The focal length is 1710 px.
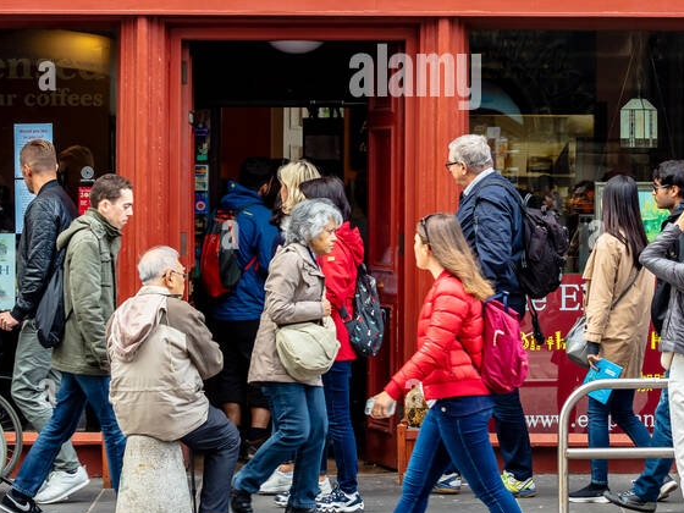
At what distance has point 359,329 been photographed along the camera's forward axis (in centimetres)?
1025

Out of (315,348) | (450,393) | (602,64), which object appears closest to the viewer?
(450,393)

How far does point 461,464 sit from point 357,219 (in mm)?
4191

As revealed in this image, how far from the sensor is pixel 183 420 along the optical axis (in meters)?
9.10

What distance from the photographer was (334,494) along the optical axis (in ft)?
33.7

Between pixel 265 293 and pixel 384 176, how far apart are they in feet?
5.58

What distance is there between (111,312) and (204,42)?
2547mm

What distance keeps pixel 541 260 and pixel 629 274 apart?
55cm

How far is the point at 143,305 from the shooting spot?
9024 mm

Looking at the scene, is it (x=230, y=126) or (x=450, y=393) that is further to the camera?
(x=230, y=126)

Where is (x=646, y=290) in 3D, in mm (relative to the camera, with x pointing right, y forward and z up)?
(1862, 10401, -206)

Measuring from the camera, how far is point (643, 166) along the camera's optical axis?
11673 mm

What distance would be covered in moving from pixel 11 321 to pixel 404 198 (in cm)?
280

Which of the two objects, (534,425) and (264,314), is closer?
(264,314)

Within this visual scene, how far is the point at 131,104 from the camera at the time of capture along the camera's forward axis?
37.4 ft

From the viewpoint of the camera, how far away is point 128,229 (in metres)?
11.3

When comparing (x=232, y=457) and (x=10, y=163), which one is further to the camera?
(x=10, y=163)

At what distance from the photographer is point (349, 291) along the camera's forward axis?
10236 millimetres

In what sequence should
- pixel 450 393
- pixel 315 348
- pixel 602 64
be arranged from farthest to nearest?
pixel 602 64
pixel 315 348
pixel 450 393

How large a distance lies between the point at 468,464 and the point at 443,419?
24 cm

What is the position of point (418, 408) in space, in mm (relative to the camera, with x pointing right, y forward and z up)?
(503, 11276, -994)

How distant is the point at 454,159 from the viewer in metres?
9.90

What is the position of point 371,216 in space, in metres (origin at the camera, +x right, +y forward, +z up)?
(0.21, 11.96, 0.28)
